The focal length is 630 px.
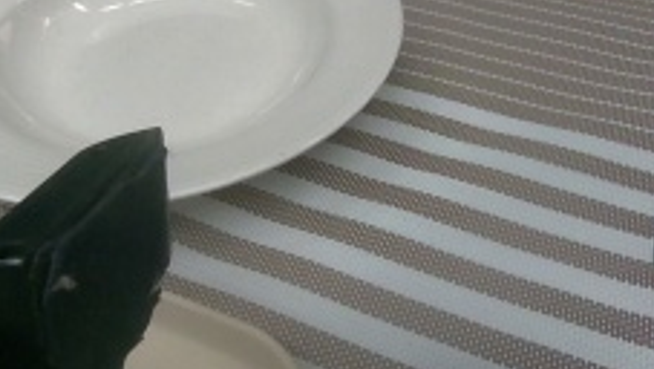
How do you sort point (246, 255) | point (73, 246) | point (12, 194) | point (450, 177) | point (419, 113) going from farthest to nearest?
point (419, 113)
point (450, 177)
point (246, 255)
point (12, 194)
point (73, 246)

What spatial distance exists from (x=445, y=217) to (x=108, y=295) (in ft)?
0.576

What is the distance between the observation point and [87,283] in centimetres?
7.1

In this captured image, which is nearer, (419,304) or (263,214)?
(419,304)

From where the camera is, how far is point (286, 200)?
24.5 cm

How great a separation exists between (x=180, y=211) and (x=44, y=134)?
0.213 feet

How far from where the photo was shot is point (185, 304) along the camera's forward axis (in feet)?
0.664

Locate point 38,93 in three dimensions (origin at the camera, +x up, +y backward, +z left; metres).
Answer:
(0.040, -0.274, 0.125)

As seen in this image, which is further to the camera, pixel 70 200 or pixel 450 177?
pixel 450 177

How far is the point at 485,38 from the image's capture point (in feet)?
1.016

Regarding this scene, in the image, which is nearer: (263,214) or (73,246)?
(73,246)

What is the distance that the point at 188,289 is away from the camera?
222mm

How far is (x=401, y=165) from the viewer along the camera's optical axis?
0.835 feet

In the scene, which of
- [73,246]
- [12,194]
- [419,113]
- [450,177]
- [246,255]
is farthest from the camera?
[419,113]

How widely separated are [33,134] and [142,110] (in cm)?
4.4

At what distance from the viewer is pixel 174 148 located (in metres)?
0.255

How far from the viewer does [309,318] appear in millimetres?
212

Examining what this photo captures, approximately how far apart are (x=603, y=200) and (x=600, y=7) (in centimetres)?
14.2

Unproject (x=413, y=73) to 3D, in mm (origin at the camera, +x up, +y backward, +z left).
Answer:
(53, -293, -41)

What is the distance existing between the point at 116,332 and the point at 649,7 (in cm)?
34.0

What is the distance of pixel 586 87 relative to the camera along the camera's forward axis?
0.929ft

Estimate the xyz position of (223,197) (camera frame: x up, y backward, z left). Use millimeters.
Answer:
(-5, -247, 40)

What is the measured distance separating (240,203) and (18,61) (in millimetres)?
127
